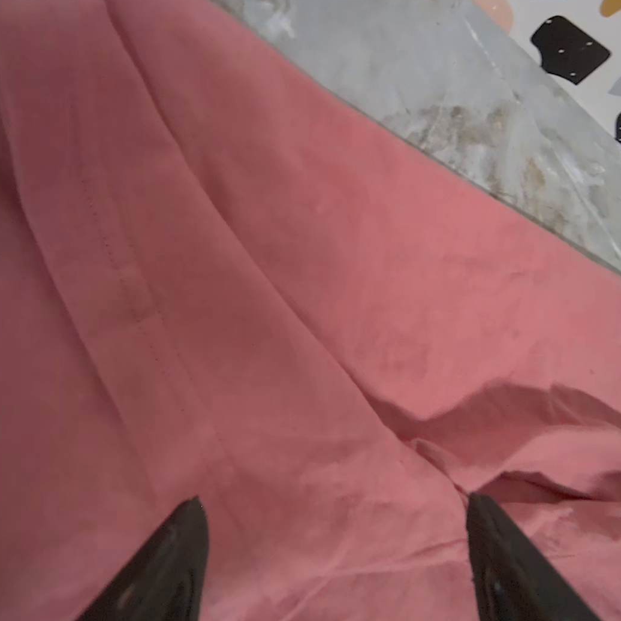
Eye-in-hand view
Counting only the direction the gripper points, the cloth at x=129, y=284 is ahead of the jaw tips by 5.5 cm.
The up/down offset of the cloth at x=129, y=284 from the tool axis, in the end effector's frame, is 3.3 cm up.
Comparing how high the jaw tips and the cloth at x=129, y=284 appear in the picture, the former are lower.
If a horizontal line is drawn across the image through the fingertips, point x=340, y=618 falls below it.
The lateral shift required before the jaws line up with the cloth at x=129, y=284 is 6.5 cm left.
